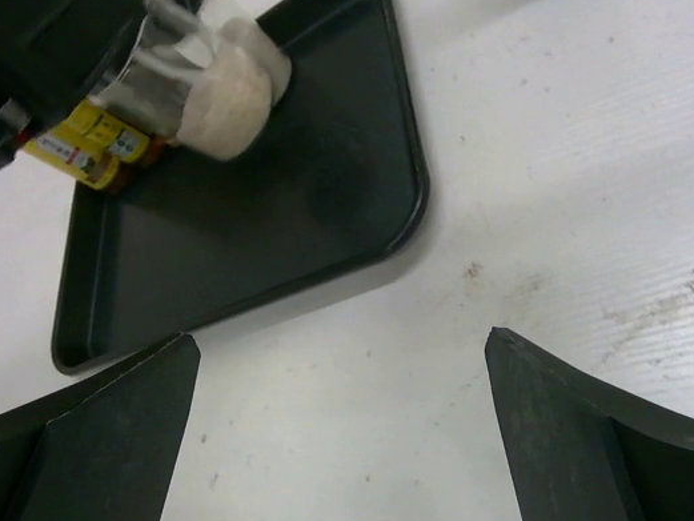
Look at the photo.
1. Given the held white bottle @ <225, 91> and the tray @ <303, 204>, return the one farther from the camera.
the tray
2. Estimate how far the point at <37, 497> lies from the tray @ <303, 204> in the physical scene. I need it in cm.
28.5 centimetres
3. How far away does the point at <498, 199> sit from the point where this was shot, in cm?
27.2 centimetres
